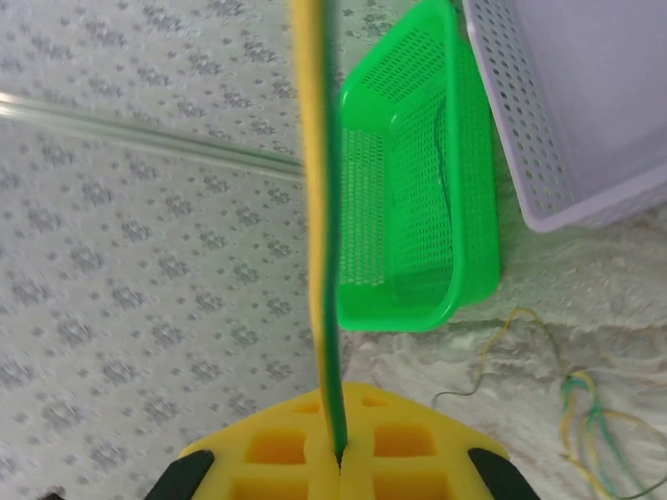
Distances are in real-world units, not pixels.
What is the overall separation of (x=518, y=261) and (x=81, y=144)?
2.311 feet

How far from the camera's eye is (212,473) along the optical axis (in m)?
0.058

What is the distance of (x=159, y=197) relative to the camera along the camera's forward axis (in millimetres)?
725

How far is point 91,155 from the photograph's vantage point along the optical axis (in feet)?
2.264

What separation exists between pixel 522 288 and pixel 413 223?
197mm

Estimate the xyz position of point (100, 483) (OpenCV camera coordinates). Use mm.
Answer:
(-328, 327, 563)

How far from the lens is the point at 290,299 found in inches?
31.00

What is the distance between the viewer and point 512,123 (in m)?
0.366

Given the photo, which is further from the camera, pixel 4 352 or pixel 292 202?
pixel 292 202

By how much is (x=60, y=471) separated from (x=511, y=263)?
640 millimetres

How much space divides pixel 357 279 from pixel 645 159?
0.366 m

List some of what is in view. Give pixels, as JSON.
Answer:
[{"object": "yellow-green cable", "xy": [315, 208]}]

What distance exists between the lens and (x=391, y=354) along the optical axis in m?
0.599

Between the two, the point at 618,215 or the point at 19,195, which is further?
the point at 19,195

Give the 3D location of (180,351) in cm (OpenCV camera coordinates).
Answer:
(-25.3, 16.6, 66.5)

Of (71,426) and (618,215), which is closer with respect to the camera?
(618,215)

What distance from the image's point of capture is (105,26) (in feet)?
1.743

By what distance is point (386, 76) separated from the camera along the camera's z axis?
0.576m
